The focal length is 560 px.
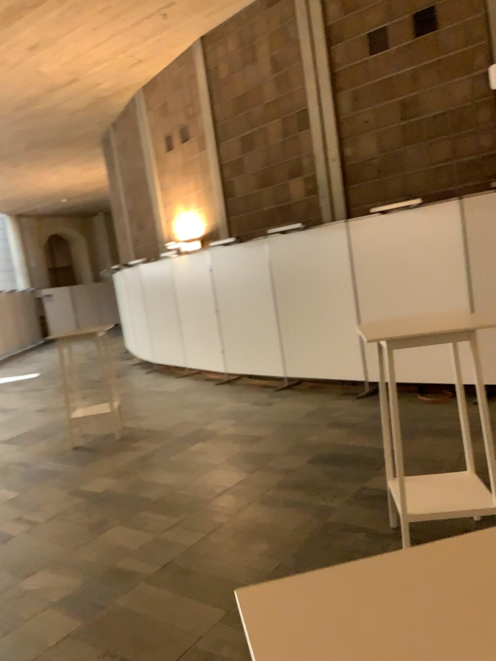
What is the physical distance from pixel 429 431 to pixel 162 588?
259cm

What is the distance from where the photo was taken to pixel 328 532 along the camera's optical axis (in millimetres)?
3182

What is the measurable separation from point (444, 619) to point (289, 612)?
168 mm

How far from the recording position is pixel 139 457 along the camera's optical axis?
4.94 metres

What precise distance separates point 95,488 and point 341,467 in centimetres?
192

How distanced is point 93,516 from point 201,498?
2.49 ft

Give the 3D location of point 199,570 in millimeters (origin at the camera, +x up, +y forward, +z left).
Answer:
(-1320, 2963, 256)

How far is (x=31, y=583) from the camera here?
307 cm

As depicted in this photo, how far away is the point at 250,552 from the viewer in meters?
3.09

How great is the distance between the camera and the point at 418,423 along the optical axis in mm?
4773

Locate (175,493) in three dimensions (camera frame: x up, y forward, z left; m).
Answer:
(-1.24, 4.04, 0.52)

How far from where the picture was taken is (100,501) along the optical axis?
4.10m

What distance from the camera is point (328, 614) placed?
63 centimetres

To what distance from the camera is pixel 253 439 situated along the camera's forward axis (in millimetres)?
4984

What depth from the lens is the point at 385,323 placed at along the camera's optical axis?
2863 mm

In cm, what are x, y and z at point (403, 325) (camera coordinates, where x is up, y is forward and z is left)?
(-1, 282, -79)
